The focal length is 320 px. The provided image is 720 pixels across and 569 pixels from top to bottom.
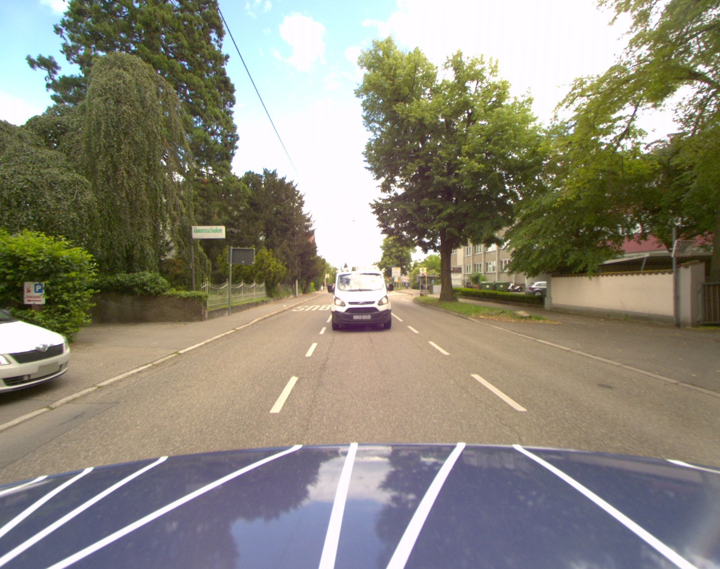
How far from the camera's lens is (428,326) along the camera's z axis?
1215cm

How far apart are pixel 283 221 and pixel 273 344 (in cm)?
2346

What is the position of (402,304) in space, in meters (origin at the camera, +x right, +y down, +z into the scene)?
(3.10, 1.50, 23.29)

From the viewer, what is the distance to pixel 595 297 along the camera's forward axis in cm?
1320

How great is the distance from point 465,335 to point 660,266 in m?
10.3

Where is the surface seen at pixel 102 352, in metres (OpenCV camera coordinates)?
(-6.17, 1.62, 7.47)

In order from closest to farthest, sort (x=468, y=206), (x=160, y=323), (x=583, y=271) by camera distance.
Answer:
(x=160, y=323)
(x=583, y=271)
(x=468, y=206)

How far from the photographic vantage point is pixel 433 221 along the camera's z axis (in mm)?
22049

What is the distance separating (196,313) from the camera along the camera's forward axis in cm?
1237

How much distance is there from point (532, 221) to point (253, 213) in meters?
22.8

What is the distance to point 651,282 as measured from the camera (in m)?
10.7

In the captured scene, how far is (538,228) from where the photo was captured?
14.4 meters

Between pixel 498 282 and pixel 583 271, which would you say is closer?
pixel 583 271

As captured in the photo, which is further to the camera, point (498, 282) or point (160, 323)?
point (498, 282)

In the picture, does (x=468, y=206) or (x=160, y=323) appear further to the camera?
(x=468, y=206)

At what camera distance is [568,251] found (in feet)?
52.9

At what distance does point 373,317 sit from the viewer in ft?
33.5

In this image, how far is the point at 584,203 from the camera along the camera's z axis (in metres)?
13.7

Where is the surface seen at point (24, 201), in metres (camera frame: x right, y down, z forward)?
(-8.64, -2.14, 8.03)

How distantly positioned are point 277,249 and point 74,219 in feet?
57.8

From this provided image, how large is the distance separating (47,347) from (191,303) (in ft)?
25.7

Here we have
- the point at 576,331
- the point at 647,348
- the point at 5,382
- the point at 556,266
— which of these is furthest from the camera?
the point at 556,266

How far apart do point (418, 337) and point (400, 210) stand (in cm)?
1098
